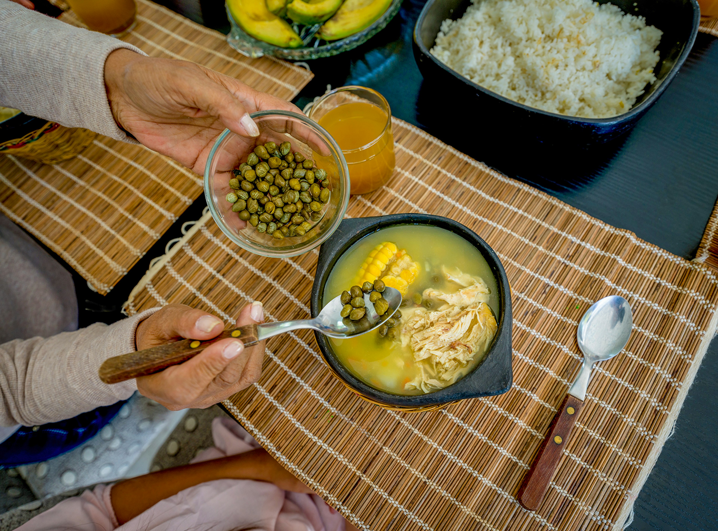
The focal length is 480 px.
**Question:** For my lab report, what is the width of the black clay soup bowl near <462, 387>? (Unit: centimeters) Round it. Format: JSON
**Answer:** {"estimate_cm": 15}

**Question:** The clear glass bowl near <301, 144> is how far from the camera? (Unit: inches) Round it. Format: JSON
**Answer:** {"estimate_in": 15}

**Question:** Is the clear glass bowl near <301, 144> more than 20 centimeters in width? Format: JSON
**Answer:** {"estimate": false}

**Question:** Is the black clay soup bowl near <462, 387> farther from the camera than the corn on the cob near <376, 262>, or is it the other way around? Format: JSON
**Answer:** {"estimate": "corn on the cob"}

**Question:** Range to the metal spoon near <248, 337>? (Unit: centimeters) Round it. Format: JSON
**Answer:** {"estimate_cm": 30}

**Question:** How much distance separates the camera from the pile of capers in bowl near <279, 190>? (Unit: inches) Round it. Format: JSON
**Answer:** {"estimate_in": 14}

